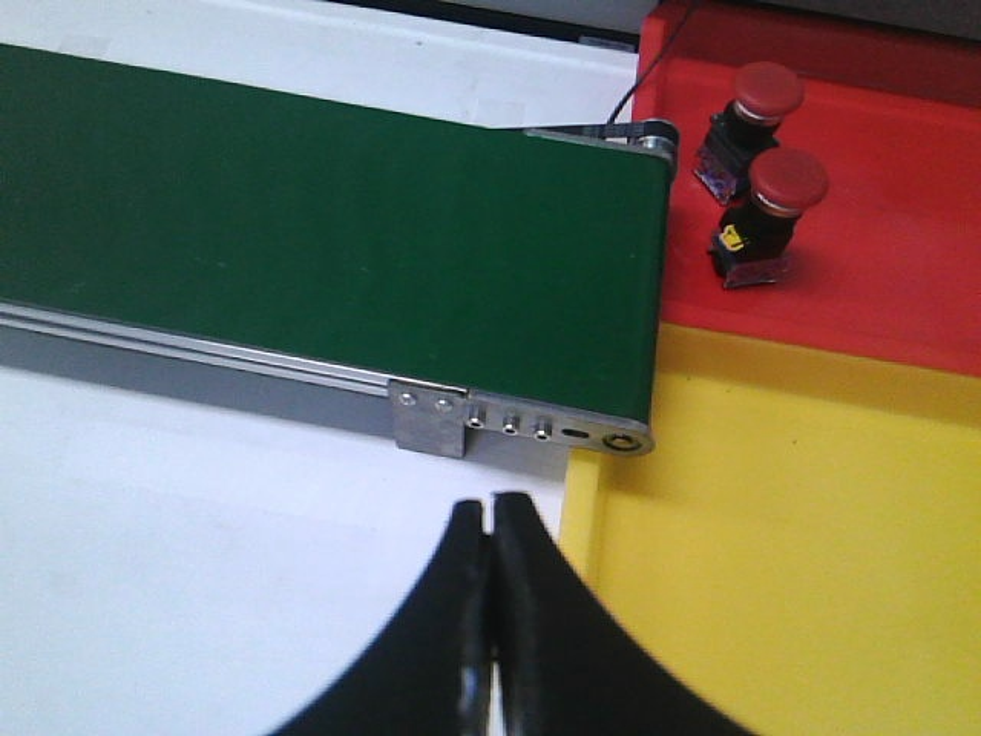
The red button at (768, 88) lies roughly 368 millimeters from the fingertips.
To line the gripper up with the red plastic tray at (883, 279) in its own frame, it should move 225 millimeters right and 45 millimeters down.
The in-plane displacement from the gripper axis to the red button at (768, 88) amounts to 146 millimeters right and 59 millimeters up.
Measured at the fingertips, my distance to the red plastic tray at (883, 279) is 402 millimeters.
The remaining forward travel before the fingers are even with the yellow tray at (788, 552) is 205 millimeters.
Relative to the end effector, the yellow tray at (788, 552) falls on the right.
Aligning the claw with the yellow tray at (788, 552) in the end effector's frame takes 138 millimeters right and 144 millimeters down.
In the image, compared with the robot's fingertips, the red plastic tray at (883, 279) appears higher.
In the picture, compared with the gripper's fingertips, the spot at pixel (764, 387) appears higher.
